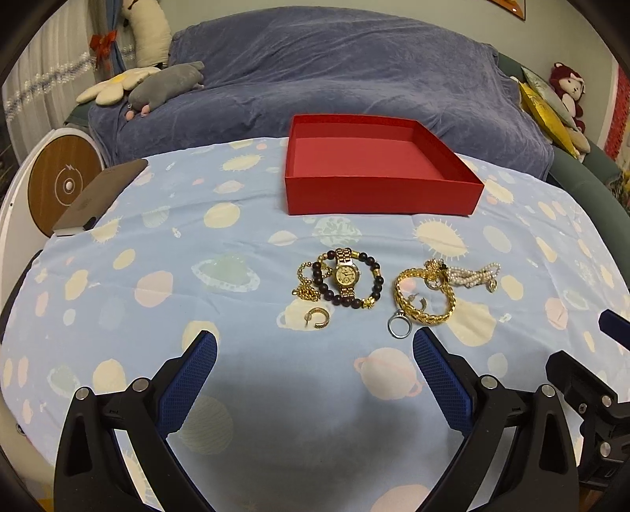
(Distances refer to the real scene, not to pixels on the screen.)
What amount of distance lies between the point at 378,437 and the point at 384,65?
51.95 inches

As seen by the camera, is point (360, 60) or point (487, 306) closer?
point (487, 306)

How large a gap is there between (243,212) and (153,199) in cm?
16.7

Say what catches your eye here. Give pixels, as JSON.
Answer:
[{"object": "dark bead bracelet", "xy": [378, 281]}, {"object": "silver ring", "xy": [399, 327]}]

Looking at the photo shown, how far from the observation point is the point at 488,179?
1.144 feet

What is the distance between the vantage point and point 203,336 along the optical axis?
9.8cm

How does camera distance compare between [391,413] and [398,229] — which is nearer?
[391,413]

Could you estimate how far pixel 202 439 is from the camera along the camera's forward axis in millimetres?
122

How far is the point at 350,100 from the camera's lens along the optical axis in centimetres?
70.0

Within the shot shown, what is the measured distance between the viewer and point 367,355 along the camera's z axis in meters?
0.17

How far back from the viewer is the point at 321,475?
0.11 metres

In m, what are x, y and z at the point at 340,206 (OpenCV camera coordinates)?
(0.026, -0.064, 0.259)

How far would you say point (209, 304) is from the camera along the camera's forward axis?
0.634 ft

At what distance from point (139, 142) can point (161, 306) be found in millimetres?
987

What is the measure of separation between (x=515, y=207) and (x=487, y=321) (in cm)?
26.2

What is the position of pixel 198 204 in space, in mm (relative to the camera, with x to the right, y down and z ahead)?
(-152, -78, 282)

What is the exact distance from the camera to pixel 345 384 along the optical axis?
6.06 inches

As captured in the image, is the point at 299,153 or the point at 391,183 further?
the point at 299,153
